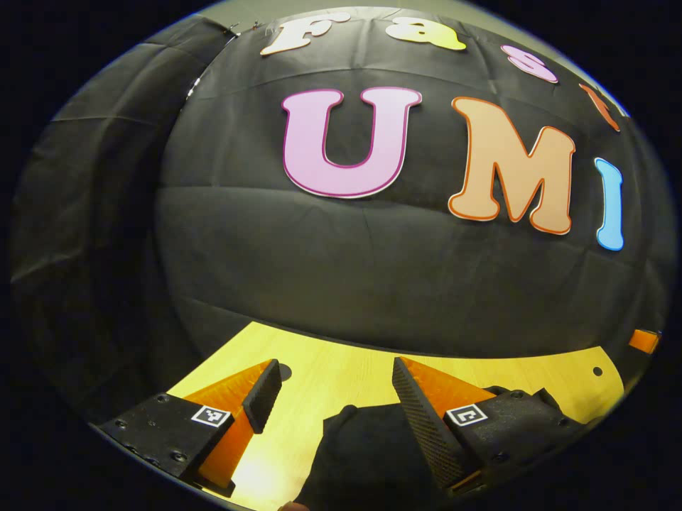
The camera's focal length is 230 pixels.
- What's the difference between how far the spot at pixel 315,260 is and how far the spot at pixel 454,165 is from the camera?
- about 10.7 centimeters
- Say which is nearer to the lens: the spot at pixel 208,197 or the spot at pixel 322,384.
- the spot at pixel 322,384
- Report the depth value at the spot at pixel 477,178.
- about 34.1 centimeters
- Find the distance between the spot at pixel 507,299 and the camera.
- about 38.4 centimeters
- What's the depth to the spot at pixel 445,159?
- about 35.2 centimeters
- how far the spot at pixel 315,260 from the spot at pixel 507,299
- about 43.4 centimeters
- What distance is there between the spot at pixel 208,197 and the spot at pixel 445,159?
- about 54.4 centimeters
